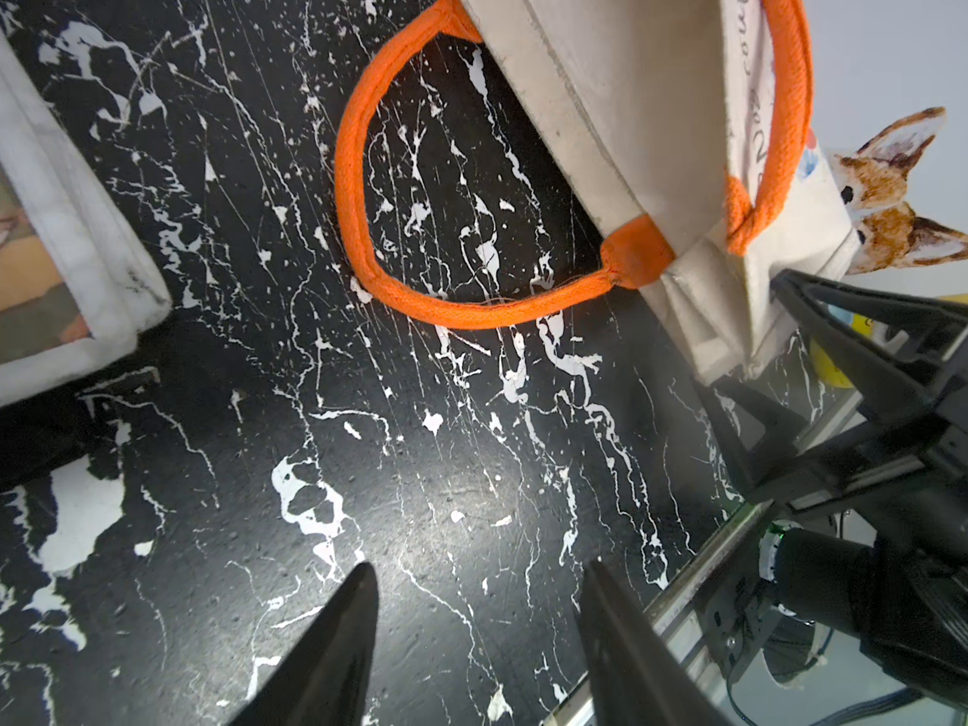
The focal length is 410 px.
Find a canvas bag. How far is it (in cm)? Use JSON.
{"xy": [625, 104], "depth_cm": 21.7}
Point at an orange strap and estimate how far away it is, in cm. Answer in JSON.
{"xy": [634, 250], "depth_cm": 24.1}
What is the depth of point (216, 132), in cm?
18.4
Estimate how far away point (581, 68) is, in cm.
21.7
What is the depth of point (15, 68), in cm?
14.9
